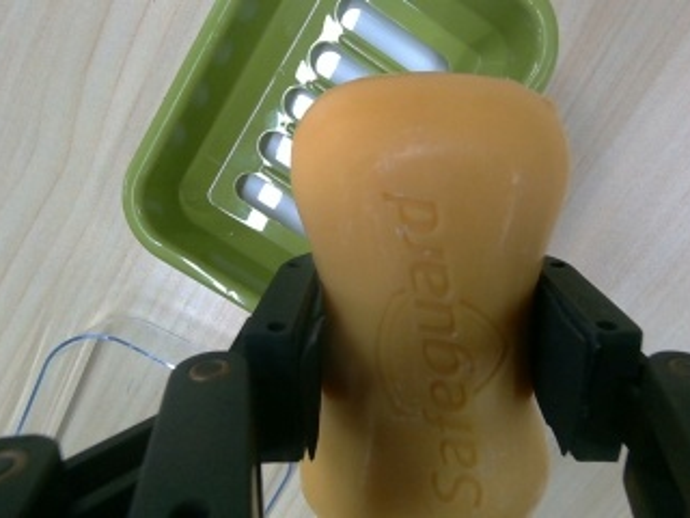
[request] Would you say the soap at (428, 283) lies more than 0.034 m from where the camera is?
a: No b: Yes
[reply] b: Yes
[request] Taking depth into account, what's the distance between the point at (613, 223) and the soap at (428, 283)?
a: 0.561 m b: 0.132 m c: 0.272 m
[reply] b: 0.132 m
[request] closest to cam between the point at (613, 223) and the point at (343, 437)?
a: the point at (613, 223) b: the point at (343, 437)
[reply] b: the point at (343, 437)
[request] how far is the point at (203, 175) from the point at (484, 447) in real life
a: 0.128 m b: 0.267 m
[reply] a: 0.128 m
